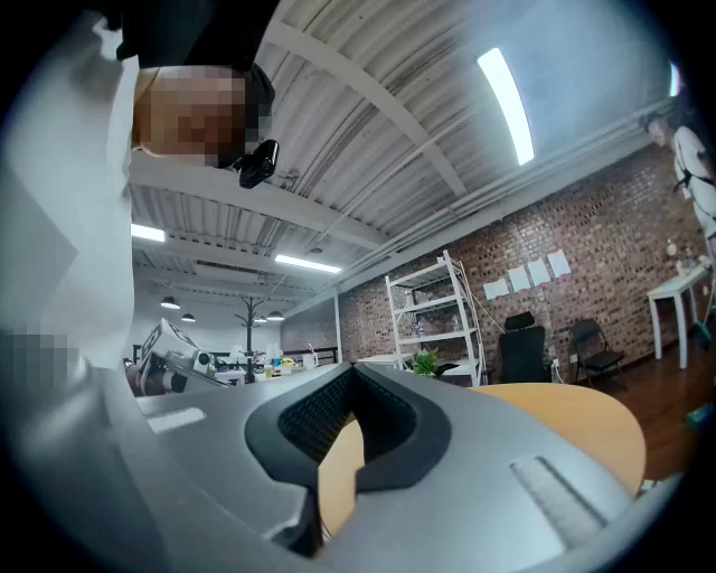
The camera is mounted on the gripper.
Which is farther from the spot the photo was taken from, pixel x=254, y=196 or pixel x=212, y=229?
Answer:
Pixel x=212, y=229
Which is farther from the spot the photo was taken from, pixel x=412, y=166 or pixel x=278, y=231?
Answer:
Pixel x=278, y=231
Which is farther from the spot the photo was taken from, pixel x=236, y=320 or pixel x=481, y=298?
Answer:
Pixel x=236, y=320
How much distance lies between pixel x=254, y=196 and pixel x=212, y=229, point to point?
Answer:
1.62 meters
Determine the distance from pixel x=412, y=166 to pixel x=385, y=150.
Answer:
0.44 meters
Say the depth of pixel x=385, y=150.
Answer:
1.70 meters
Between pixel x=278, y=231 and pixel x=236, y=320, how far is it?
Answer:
4.16 meters
